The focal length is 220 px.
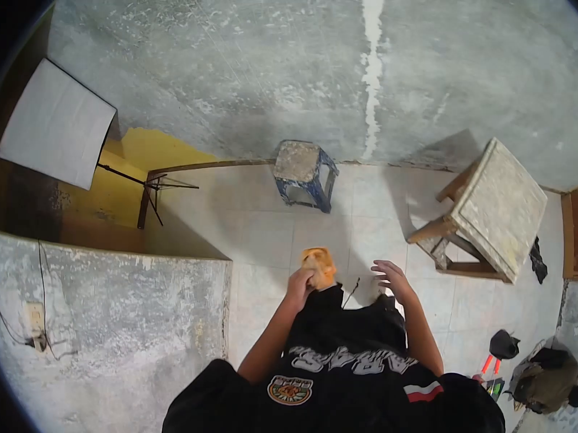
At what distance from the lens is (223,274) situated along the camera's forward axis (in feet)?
4.94

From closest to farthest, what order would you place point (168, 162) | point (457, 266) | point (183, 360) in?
1. point (457, 266)
2. point (183, 360)
3. point (168, 162)

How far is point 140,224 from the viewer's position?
1.94 metres

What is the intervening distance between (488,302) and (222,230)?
2142 millimetres

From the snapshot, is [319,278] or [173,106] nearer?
[319,278]

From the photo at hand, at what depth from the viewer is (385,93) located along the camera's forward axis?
2.445ft

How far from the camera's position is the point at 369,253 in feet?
4.47

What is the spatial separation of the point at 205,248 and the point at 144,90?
128.4 centimetres

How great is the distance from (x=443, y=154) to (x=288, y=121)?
97.2 cm

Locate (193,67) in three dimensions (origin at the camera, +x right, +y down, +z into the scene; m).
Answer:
(-0.403, -0.601, 0.692)

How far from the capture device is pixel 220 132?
1254 mm

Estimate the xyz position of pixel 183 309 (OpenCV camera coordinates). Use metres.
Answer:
(-0.615, 0.518, 1.087)

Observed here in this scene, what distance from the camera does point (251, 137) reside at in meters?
1.33

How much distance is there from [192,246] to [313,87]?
61.10 inches

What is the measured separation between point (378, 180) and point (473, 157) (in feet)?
2.32

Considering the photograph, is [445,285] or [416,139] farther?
[445,285]

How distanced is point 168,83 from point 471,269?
1678 millimetres

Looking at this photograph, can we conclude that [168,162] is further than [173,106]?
Yes

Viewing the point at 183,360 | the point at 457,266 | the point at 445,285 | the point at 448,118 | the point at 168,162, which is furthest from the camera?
the point at 168,162

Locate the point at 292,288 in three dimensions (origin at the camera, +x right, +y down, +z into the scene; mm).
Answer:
(8, 196, 588)

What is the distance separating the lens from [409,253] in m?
1.29

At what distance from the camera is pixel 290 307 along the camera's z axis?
558 mm

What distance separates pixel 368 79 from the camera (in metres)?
0.70
